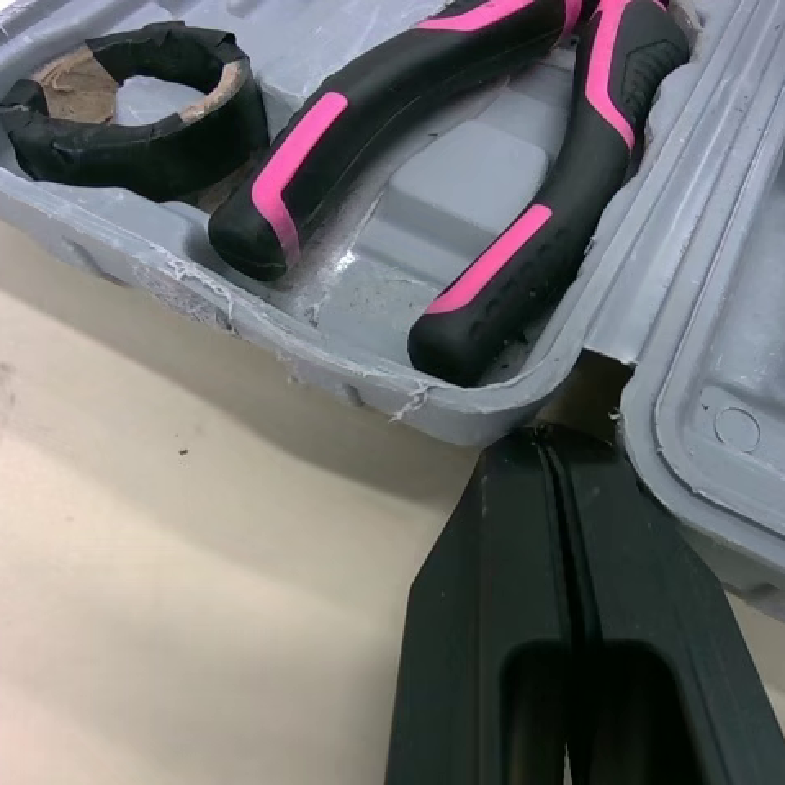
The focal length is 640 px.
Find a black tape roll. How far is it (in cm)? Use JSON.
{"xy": [167, 159], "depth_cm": 10.4}
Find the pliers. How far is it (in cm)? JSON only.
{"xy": [476, 41], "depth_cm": 12.2}
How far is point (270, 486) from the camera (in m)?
0.103
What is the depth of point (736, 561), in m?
0.079
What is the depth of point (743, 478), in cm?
8.2
